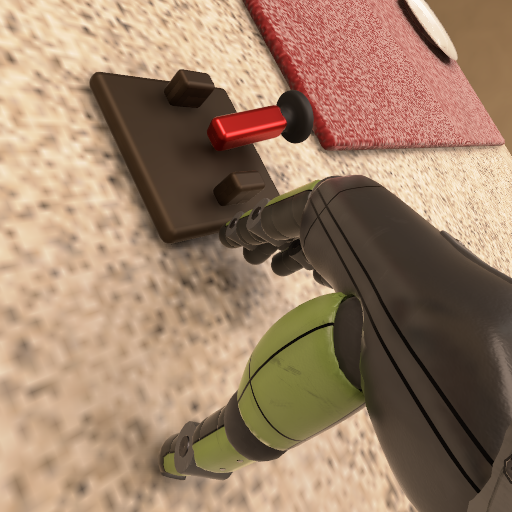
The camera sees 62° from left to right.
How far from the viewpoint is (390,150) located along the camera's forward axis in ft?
1.574

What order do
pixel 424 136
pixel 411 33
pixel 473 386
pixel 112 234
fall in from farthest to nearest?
pixel 411 33, pixel 424 136, pixel 112 234, pixel 473 386

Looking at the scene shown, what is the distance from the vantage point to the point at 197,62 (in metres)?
0.305

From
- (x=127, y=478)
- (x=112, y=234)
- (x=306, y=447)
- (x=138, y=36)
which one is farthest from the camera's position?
(x=138, y=36)

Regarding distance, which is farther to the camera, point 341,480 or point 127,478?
point 341,480

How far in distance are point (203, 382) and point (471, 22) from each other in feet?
14.842

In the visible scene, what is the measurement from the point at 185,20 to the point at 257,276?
0.676 feet

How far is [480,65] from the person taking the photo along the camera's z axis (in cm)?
375.4

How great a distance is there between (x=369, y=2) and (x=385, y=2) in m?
0.096

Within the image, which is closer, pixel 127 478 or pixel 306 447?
pixel 127 478

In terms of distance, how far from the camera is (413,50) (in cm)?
70.6

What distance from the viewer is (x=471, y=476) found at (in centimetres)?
6.5

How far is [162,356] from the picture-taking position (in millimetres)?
189

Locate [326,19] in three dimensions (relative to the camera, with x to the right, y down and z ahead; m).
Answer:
(0.080, -0.268, 0.486)

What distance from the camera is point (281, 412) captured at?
10.7 cm

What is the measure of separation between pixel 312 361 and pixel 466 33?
14.961 feet

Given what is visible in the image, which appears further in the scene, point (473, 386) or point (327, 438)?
point (327, 438)

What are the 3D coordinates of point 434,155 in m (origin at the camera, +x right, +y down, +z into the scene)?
(0.241, -0.136, 0.580)

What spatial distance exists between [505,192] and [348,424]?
67.8 centimetres

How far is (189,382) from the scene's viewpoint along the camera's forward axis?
19.2 centimetres

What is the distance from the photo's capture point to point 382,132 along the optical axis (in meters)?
0.447

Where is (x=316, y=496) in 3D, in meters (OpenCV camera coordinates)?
(0.030, 0.118, 0.210)

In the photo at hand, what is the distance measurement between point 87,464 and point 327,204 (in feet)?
0.402
